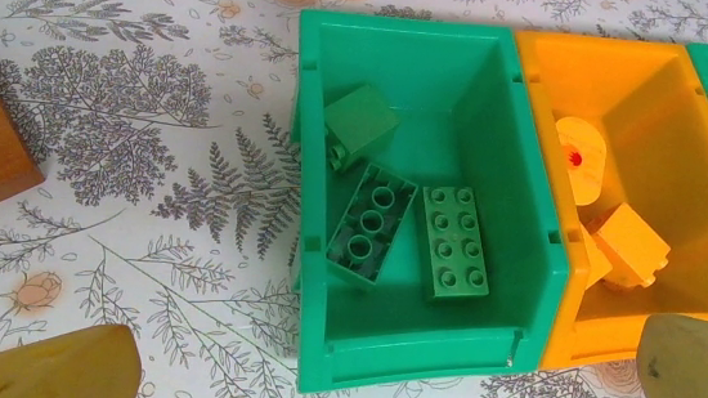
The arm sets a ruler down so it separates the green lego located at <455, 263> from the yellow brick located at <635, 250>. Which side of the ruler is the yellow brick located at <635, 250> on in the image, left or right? right
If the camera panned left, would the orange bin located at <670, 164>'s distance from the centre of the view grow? yes
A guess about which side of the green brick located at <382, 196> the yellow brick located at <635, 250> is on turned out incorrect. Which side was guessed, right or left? left
